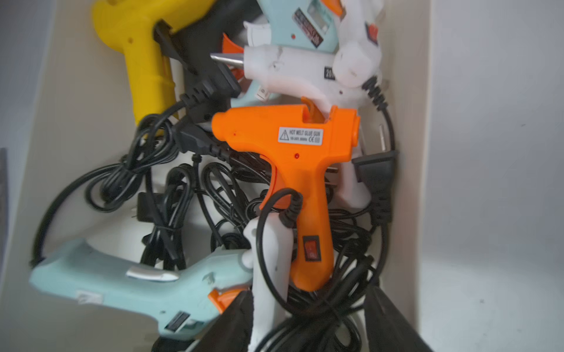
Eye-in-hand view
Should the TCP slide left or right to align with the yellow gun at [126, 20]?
left
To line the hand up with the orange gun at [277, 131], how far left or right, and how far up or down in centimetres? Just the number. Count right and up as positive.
-1.1, 5.9
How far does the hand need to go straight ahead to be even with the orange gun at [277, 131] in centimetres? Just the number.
5.9
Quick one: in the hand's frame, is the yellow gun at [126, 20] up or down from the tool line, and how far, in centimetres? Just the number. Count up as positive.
12.4
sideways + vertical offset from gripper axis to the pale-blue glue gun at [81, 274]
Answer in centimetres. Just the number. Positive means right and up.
-14.3, -2.4
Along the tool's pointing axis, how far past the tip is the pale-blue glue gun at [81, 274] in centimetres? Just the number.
2.9
